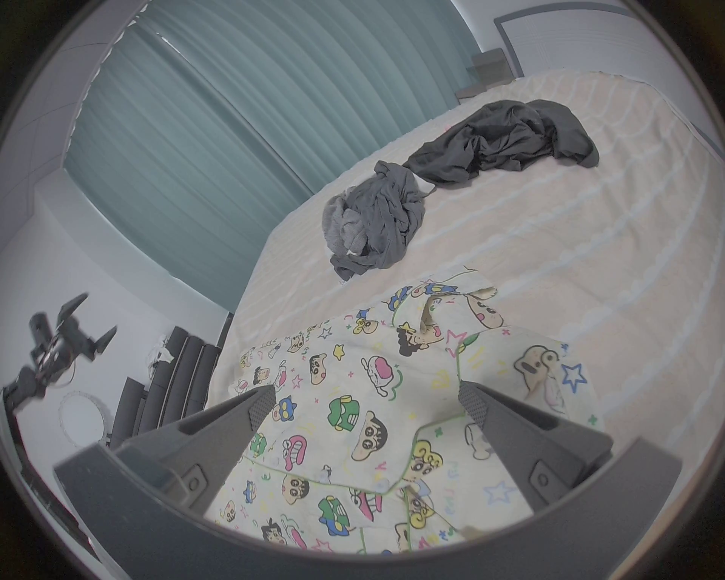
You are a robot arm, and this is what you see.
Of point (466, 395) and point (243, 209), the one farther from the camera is point (243, 209).
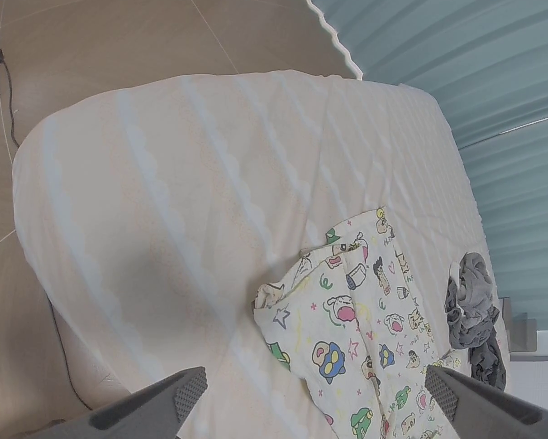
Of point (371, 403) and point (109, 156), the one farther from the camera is point (371, 403).
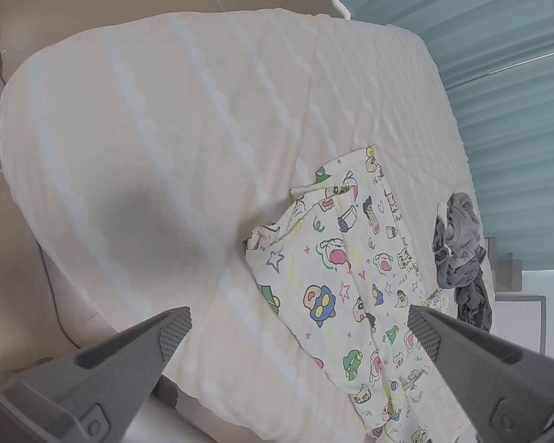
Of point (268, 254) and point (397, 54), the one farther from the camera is point (397, 54).
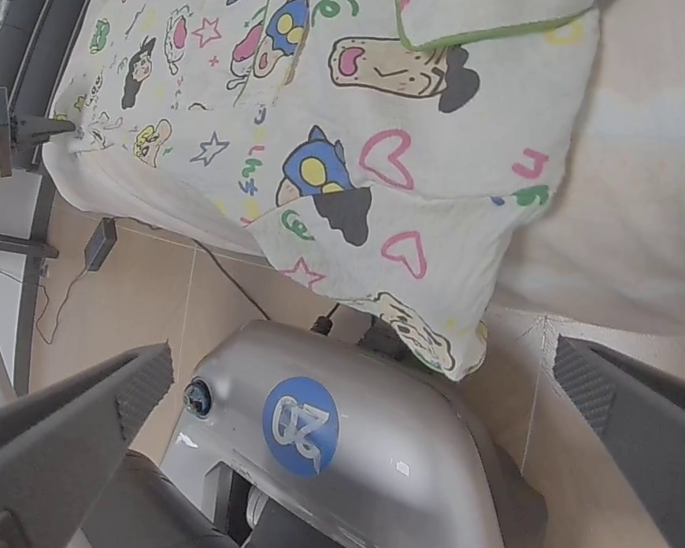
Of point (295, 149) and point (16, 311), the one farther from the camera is point (16, 311).
